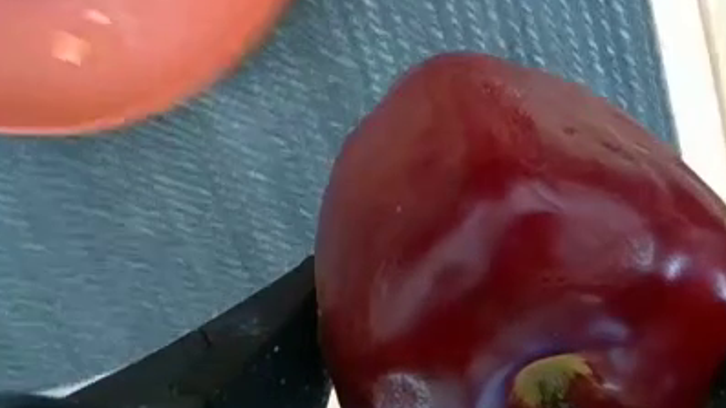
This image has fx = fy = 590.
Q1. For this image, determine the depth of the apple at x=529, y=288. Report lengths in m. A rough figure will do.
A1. It's 0.07 m away.

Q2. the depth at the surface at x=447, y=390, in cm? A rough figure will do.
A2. About 7 cm.

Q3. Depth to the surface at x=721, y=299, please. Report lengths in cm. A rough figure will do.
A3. About 7 cm.

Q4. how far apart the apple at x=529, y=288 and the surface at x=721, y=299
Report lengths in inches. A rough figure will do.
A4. They're about 1 in apart.

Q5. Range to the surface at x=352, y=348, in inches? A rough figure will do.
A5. Roughly 3 in from the viewpoint.

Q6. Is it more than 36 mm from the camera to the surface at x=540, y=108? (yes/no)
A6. Yes.

